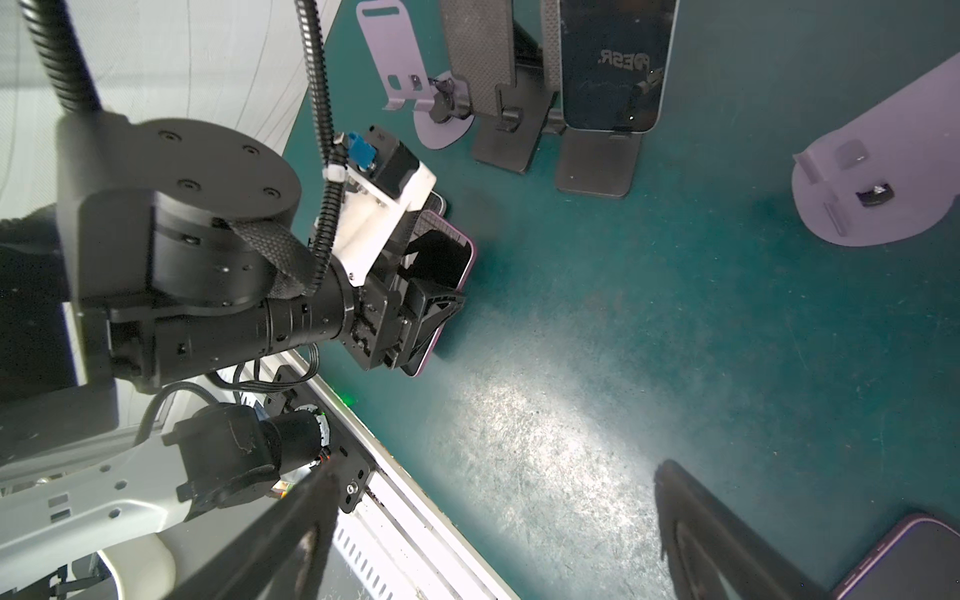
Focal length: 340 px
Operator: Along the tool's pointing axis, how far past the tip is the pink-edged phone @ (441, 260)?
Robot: About 22.9 cm
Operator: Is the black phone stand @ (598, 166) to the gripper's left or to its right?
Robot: Right
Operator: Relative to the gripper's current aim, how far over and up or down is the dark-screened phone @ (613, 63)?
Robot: Right 8.0 cm, up 11.3 cm
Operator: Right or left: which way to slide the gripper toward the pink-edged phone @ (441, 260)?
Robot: Left
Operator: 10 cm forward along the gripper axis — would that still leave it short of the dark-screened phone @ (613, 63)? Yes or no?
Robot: Yes
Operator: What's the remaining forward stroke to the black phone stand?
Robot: About 26.0 cm
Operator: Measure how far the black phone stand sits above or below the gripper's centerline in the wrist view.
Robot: Up 4.3 cm
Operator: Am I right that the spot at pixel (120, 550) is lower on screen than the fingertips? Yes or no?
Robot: Yes
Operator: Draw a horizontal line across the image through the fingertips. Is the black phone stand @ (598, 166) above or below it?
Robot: Above
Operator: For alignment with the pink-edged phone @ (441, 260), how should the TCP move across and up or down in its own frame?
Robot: Left 4.7 cm, down 3.1 cm
